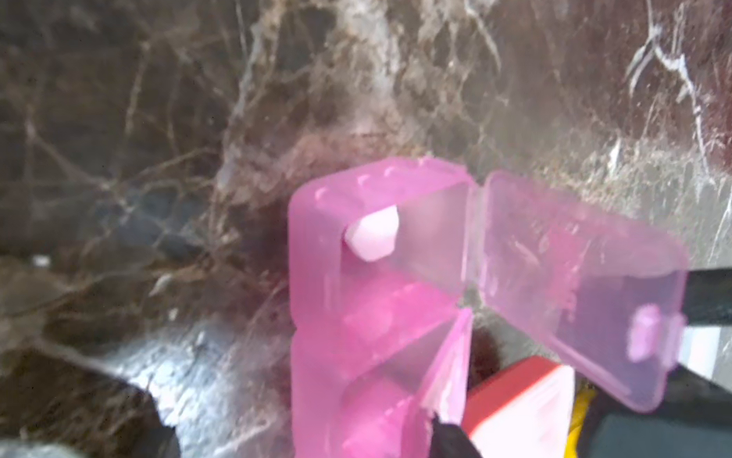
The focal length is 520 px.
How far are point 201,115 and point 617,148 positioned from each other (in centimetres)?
19.0

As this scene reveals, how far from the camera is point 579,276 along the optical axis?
0.315 feet

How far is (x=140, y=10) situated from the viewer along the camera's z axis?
0.07m

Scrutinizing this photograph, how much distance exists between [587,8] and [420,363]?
0.417 ft

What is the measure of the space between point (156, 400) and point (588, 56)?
166 millimetres

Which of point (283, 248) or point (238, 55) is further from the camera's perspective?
point (283, 248)

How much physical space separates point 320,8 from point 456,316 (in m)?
0.07

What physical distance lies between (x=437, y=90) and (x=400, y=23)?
0.02 m

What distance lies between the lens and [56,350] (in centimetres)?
7.8

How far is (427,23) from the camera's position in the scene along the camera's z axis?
0.390 feet

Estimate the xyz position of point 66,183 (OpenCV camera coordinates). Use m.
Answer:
(-0.044, -0.006, 0.071)

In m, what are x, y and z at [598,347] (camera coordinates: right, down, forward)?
(0.038, 0.018, 0.097)

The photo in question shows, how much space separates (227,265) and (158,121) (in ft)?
0.10

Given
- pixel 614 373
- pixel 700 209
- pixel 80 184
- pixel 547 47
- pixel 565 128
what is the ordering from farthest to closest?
pixel 700 209 → pixel 565 128 → pixel 547 47 → pixel 614 373 → pixel 80 184

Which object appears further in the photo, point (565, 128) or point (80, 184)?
point (565, 128)

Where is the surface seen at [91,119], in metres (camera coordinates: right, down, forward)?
(-0.040, -0.015, 0.071)

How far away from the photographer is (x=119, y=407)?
3.52 inches

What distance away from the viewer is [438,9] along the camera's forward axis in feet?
0.39

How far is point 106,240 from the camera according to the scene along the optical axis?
0.08 m

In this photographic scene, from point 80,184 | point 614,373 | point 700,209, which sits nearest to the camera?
point 80,184

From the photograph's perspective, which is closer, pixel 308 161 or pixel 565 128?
pixel 308 161

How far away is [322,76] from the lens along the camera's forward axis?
0.10 m

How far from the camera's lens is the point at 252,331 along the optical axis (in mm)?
107
